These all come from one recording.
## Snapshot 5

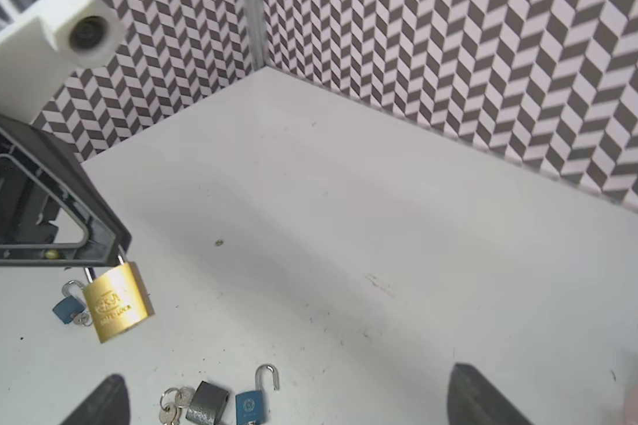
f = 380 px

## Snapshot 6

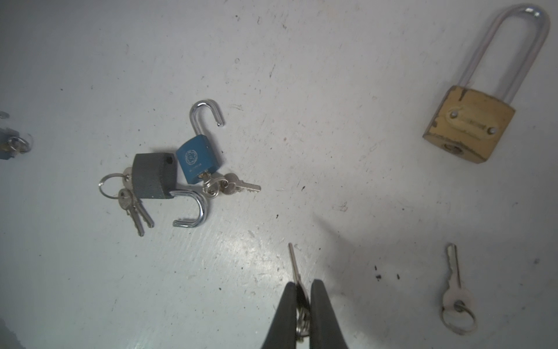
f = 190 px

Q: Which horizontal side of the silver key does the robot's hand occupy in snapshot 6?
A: Right
